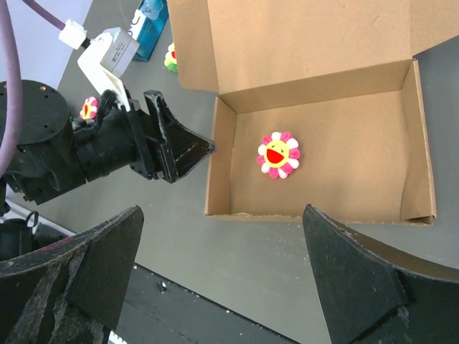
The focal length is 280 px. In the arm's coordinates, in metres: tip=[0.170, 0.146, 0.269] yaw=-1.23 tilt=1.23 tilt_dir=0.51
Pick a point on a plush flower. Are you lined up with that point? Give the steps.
Plush flower: pixel (277, 150)
Spot straight below the gripper: (309, 245)
Offset right in the picture ≈ -0.028 m
Offset up in the picture ≈ 0.131 m
Picture right, in the arm's axes = (cos(yaw), sin(yaw)) = (cos(-1.23), sin(-1.23)) = (0.334, -0.942)
Picture up, in the arm's axes = (-sin(yaw), cos(yaw)) = (0.942, 0.334)
Move = offset right * picture right + offset up * picture up = -0.028 * (0.334, -0.942) + 0.131 * (0.942, 0.334) = (0.114, 0.070) m
Target = tip + move = (0.170, 0.146) + (0.114, 0.070) = (0.284, 0.216) m
Distance to move = sqrt(0.114^2 + 0.070^2) = 0.134 m
Lined up (within 0.02 m)? 0.134 >= 0.02, so no
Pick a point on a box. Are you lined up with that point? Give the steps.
Box: pixel (324, 71)
Spot straight below the gripper: (309, 245)
Offset right in the picture ≈ 0.050 m
Offset up in the picture ≈ 0.209 m
Picture right, in the arm's axes = (cos(yaw), sin(yaw)) = (cos(-1.23), sin(-1.23)) = (0.334, -0.942)
Picture up, in the arm's axes = (-sin(yaw), cos(yaw)) = (0.942, 0.334)
Move = offset right * picture right + offset up * picture up = 0.050 * (0.334, -0.942) + 0.209 * (0.942, 0.334) = (0.214, 0.023) m
Target = tip + move = (0.170, 0.146) + (0.214, 0.023) = (0.384, 0.169) m
Distance to move = sqrt(0.214^2 + 0.023^2) = 0.215 m
Lined up (within 0.02 m)? 0.215 >= 0.02, so no
